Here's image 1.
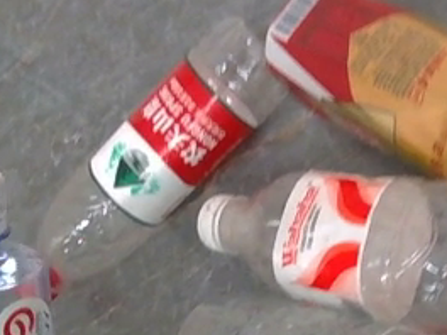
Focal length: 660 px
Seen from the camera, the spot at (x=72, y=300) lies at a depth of 48.0 cm.
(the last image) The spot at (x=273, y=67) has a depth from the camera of 36.7 cm.
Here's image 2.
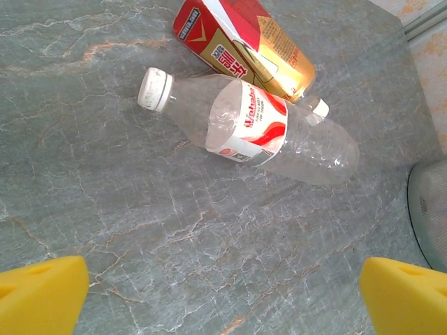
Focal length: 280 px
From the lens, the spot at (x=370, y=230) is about 36.2 cm away.
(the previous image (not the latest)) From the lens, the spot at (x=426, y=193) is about 27.4 cm away.
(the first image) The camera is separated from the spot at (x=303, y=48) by 34.4 cm.
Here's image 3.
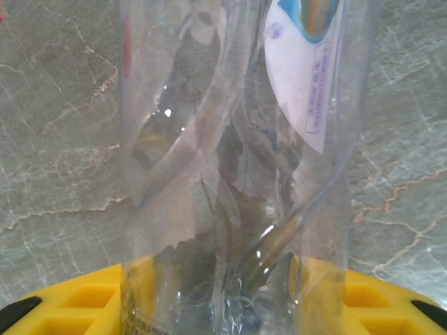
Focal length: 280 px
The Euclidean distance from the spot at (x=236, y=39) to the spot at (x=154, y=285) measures 8.9 cm.
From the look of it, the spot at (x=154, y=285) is 8.6 cm from the camera.
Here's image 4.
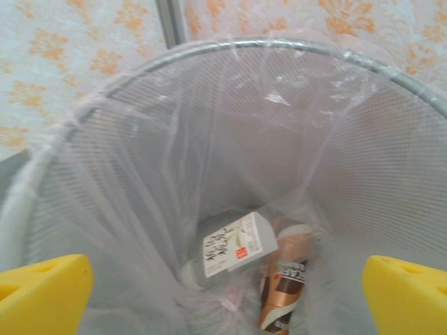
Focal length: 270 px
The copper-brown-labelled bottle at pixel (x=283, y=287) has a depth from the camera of 32.0 cm.
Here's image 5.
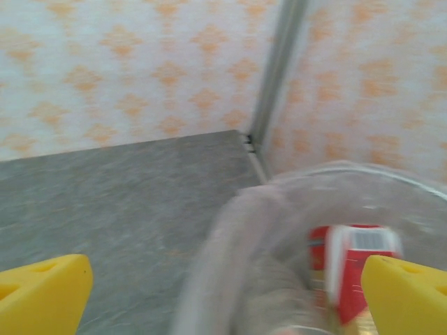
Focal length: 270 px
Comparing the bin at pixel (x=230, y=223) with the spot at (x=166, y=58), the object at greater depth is the spot at (x=166, y=58).
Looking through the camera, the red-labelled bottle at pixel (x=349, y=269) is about 20.8 cm away.
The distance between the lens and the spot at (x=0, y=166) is 51.2 cm.
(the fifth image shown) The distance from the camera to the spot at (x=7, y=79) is 41.8 cm.
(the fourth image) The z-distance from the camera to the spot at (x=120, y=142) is 19.1 cm.
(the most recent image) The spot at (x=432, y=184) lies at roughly 23.3 cm from the camera.
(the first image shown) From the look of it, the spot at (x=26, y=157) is 59.2 cm from the camera.
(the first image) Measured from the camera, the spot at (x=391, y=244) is 27.0 cm away.
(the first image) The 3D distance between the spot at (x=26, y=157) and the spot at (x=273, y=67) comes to 30.1 cm.
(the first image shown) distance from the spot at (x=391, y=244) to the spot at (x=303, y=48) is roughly 12.1 cm
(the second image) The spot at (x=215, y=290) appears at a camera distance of 23.1 cm.
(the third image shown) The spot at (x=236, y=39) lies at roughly 10.0 cm from the camera.
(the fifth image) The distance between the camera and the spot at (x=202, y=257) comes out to 16.8 cm.
